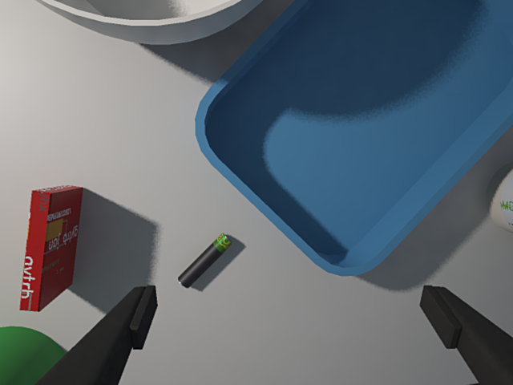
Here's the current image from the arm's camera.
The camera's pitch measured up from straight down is 8°.
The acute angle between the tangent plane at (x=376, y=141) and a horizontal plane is 0°.
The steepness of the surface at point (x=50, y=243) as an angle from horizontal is 90°.
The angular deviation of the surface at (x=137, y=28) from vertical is 0°.
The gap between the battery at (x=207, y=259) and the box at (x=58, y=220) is 0.070 m.
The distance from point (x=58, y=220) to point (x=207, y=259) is 0.094 m.
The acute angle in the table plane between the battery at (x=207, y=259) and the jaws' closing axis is 45°.
